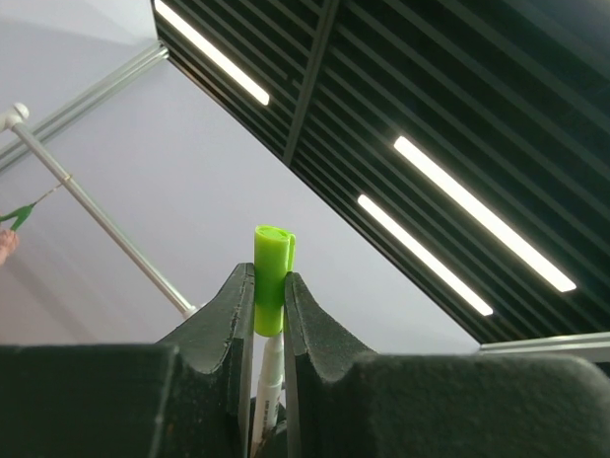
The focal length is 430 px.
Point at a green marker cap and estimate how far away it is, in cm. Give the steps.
Position in the image: (274, 239)
Edge pixels: (274, 227), (274, 335)
Apparent size = 335 − 227 = 108 px
Actual size ≈ 3.5 cm
Depth = focal length × actual size / apparent size = 430 × 3.5 / 108 = 13.9 cm
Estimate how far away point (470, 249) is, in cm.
245.2
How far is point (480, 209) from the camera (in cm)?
217.8
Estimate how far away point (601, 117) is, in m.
1.464
